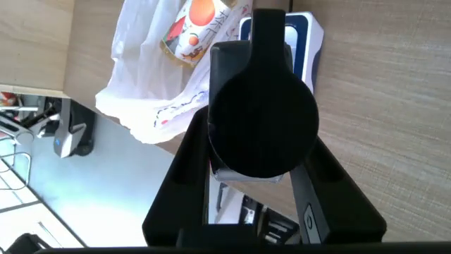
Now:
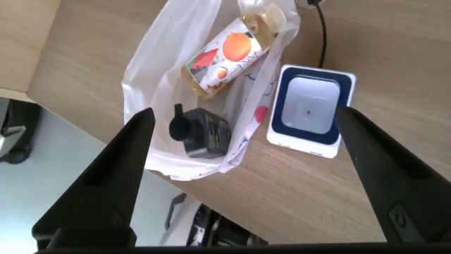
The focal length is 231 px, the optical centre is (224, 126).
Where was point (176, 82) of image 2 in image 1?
[159, 58]
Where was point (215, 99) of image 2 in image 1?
hidden
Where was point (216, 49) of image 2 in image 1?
[184, 17]
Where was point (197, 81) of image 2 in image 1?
[172, 52]
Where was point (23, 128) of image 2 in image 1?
[84, 125]
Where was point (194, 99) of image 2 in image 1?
[180, 72]
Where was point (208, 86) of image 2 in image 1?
[183, 55]
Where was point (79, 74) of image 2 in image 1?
[94, 67]
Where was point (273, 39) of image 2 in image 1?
out of view
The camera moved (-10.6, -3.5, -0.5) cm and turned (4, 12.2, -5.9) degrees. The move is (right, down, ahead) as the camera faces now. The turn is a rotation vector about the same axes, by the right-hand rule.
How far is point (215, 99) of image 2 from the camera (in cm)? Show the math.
Same point in image 1: hidden, so can't triangulate
Estimated depth ≈ 39.3 cm
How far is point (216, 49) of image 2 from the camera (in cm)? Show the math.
Same point in image 1: (184, 17)
Lens distortion: small
Without the rotation = (184, 17) rotated by (-4, -12.2, 5.9) degrees = (144, 25)
Disparity in x = 144 - 216 = -72 px
Pixels from centre = 144 - 224 = -80 px
Depth = (focal length · move right - pixels from centre · move ahead) / disparity = (231 · (-10.6) - (-80) · (-0.5)) / (-72) = (-2448.6 - 40) / (-72) = -2488.6 / (-72) = 34.6 cm
